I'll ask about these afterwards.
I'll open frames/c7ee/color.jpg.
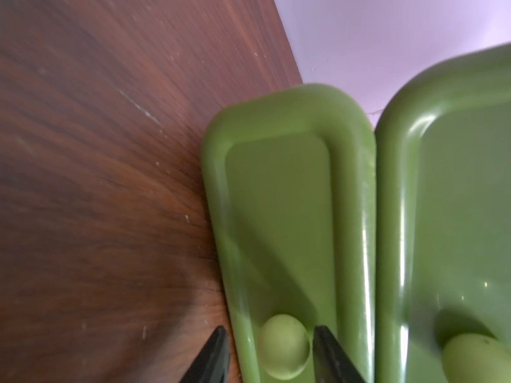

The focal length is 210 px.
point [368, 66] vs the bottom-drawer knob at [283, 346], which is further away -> point [368, 66]
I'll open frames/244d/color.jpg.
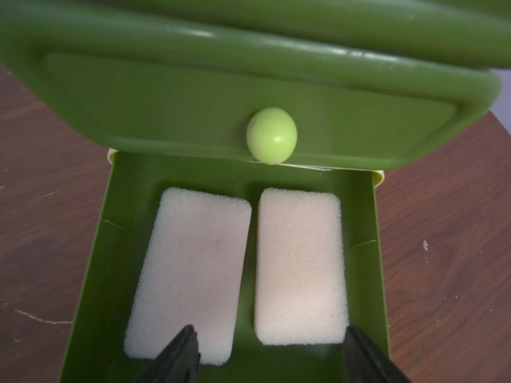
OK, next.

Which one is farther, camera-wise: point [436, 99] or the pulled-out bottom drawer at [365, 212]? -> pulled-out bottom drawer at [365, 212]
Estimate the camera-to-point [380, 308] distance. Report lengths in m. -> 0.143
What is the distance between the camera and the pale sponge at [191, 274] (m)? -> 0.151
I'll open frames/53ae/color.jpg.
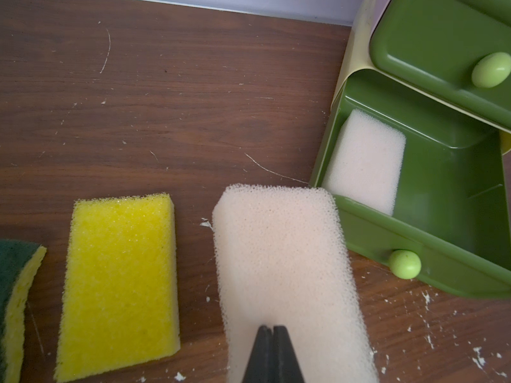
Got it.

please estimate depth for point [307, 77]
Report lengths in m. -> 0.315
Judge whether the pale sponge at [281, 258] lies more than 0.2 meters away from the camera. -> No
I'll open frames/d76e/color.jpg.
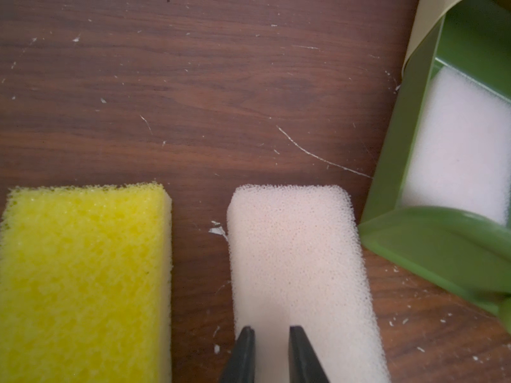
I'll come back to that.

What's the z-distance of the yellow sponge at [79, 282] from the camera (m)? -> 0.101
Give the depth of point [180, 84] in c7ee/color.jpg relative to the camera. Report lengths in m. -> 0.103
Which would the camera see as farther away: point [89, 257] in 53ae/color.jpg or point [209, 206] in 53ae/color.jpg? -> point [209, 206] in 53ae/color.jpg
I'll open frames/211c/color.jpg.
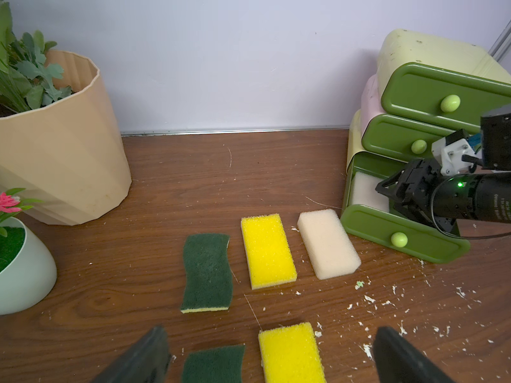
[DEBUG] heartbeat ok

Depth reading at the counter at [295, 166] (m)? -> 0.511
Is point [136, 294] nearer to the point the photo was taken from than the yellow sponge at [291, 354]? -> No
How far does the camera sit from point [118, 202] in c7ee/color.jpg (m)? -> 0.077
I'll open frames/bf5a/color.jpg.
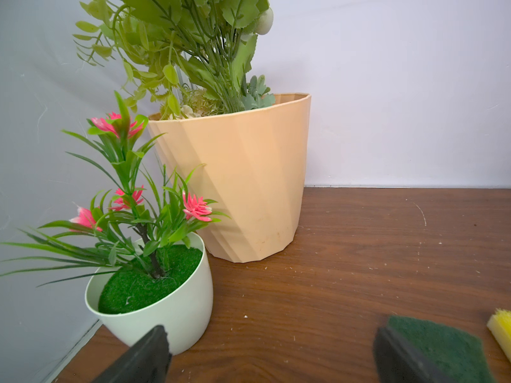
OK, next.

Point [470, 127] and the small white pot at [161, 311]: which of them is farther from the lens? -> point [470, 127]
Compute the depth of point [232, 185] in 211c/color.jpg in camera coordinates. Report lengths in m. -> 0.455
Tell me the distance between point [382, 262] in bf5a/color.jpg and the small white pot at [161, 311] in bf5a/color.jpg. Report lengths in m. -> 0.258
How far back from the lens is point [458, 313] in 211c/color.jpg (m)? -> 0.304
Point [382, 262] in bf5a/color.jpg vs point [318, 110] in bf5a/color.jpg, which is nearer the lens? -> point [382, 262] in bf5a/color.jpg
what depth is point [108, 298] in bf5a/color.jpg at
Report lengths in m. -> 0.187
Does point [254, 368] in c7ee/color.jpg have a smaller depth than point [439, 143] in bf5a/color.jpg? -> Yes
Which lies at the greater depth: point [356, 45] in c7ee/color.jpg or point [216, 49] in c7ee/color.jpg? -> point [356, 45] in c7ee/color.jpg
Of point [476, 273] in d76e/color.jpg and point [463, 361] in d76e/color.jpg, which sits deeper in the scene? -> point [463, 361] in d76e/color.jpg
